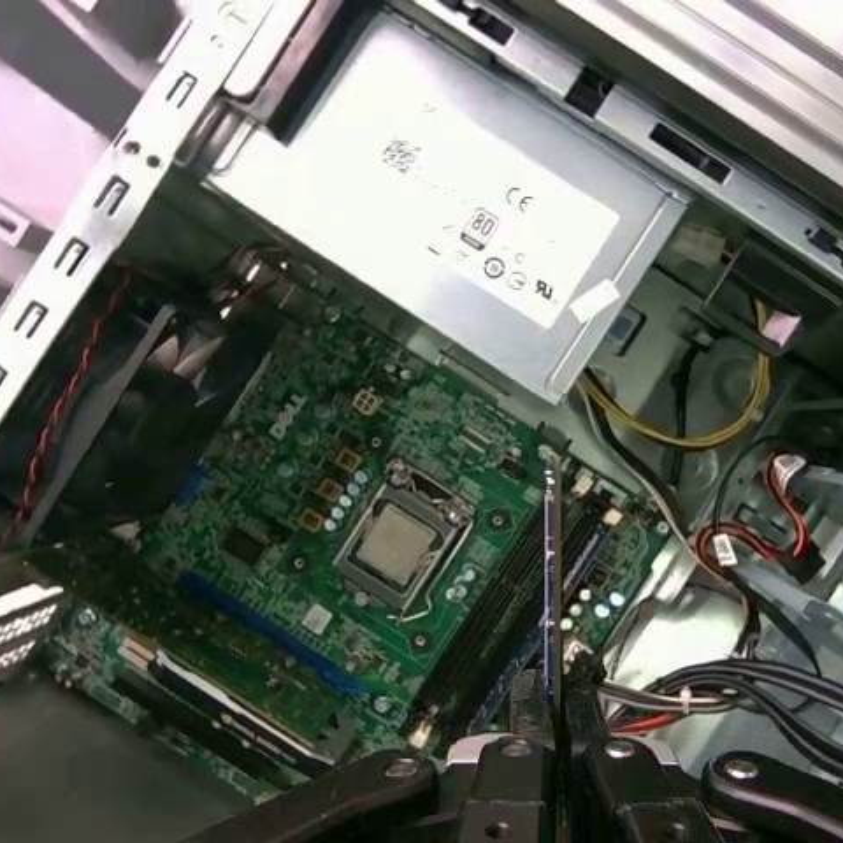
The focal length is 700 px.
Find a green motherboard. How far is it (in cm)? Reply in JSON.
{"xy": [339, 578], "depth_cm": 36.3}
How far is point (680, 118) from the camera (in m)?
0.209
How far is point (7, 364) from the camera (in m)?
0.204
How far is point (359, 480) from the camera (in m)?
0.355
